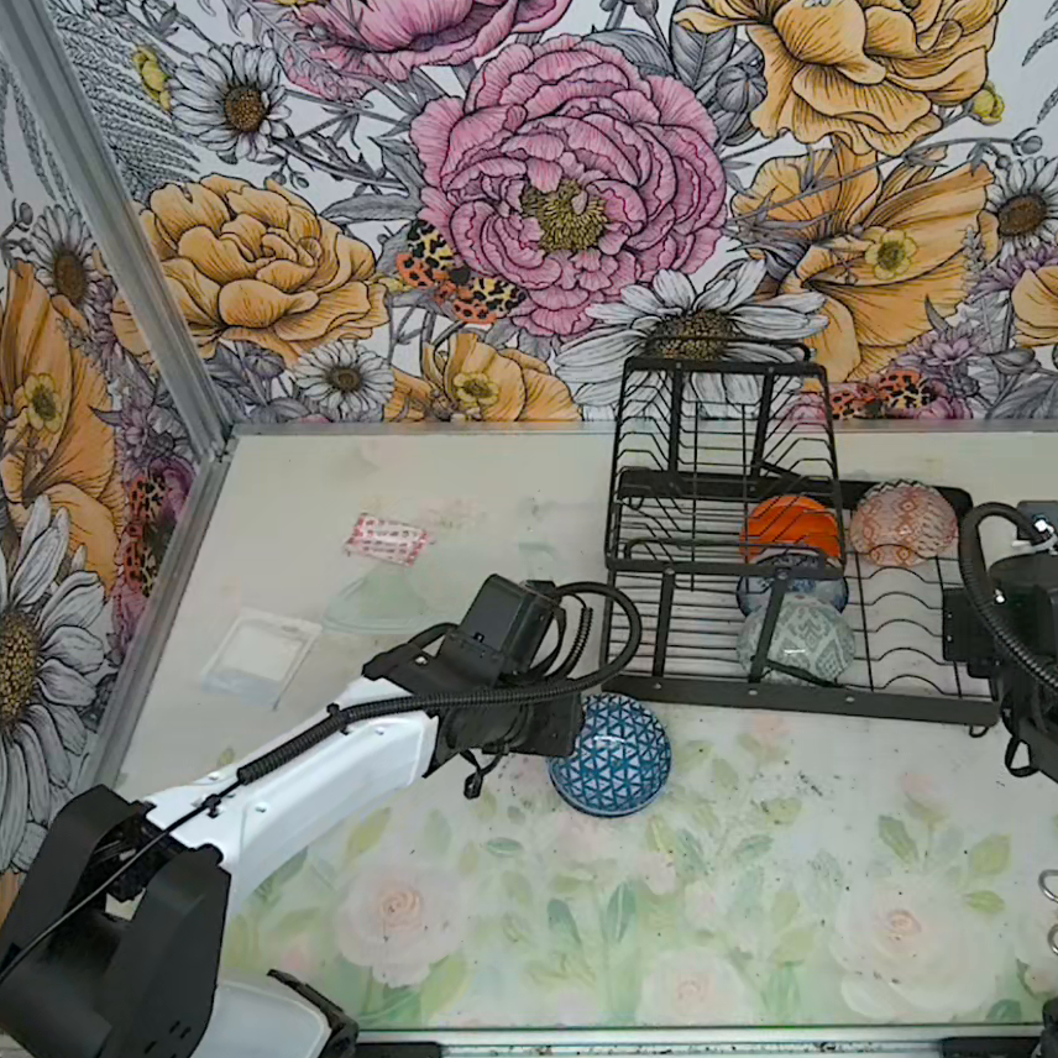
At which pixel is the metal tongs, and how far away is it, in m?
(1043, 875), 0.868 m
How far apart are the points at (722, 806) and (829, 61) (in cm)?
73.7
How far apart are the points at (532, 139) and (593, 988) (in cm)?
81.8
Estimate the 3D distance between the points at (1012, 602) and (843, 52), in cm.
58.9
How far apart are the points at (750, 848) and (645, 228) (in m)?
0.67
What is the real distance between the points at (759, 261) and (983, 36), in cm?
31.2
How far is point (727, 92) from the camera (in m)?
0.94
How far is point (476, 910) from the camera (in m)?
0.85
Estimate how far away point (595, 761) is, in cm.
90.6
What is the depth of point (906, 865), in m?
0.88
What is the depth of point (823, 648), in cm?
98.8
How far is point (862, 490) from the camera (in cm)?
106.6
